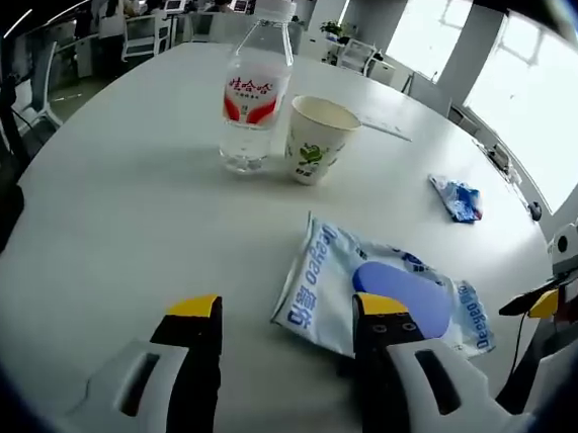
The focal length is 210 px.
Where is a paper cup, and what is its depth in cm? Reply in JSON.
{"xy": [320, 128], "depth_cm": 17.6}
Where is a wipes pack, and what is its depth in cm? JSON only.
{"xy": [336, 263], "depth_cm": 15.9}
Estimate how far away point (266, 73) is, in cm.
14.2
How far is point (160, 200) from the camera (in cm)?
17.5
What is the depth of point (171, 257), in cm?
14.7
